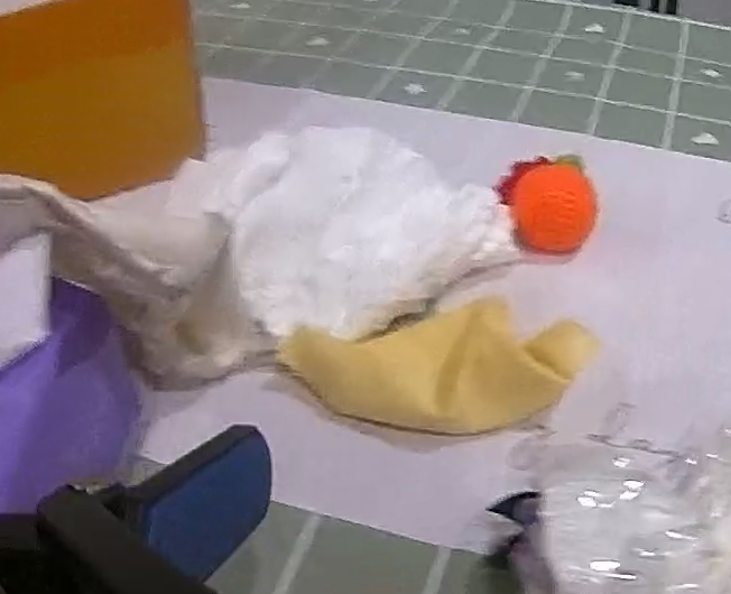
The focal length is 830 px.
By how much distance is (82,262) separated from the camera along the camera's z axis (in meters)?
0.264

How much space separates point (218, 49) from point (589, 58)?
27.3 cm

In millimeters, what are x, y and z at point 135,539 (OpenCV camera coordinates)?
(-25, 26, 85)

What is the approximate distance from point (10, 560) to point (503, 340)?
231 mm

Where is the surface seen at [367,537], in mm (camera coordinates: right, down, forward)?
(-2, 84, 286)

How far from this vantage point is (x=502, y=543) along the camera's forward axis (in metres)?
0.280

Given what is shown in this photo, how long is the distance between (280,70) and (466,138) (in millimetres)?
159

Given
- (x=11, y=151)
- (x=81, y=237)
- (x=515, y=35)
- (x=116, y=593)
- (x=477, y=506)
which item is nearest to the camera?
(x=116, y=593)

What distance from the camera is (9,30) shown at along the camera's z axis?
37.6 cm

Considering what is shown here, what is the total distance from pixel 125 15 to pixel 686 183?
1.044 feet

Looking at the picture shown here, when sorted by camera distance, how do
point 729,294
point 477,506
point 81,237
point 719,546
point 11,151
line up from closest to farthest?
point 719,546, point 81,237, point 477,506, point 729,294, point 11,151

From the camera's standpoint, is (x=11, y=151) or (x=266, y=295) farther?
(x=11, y=151)

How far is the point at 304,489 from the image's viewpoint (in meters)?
0.304

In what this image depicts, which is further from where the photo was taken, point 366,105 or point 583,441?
point 366,105

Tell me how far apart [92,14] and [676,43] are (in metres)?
0.421

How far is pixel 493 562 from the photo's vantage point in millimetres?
275

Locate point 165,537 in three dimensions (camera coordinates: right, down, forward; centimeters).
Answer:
(-2.7, 3.1, 10.6)

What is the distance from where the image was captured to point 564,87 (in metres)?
0.533

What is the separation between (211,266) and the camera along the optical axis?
27.8 centimetres

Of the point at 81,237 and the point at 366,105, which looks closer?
the point at 81,237

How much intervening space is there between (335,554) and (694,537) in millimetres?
122

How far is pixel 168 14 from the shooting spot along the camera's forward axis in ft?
1.343

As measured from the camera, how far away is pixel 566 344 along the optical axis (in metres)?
0.336
